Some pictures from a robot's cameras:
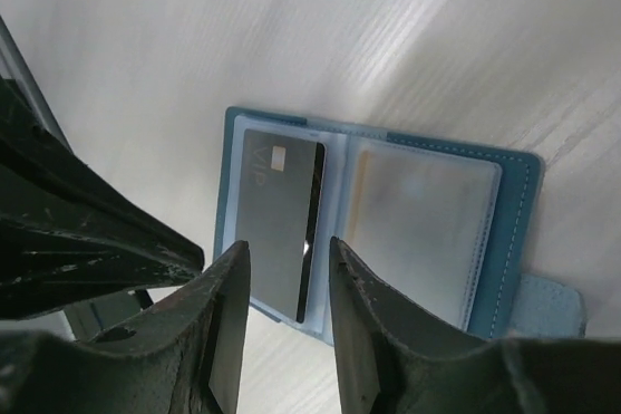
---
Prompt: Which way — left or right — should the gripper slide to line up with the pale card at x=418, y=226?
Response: right

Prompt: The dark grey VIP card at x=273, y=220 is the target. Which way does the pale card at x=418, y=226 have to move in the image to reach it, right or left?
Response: left

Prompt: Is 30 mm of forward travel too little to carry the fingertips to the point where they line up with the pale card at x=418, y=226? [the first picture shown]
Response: nope

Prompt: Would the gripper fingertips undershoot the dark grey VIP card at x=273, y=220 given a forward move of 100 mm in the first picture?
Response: nope

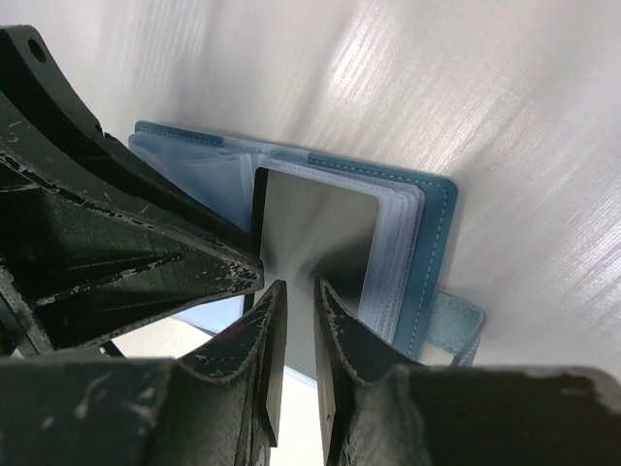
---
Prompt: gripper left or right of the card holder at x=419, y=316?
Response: left

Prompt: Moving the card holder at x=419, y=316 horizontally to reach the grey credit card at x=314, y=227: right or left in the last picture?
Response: left

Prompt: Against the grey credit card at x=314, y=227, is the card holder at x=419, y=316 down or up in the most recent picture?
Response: down

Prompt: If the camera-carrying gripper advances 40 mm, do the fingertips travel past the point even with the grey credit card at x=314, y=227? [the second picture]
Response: yep

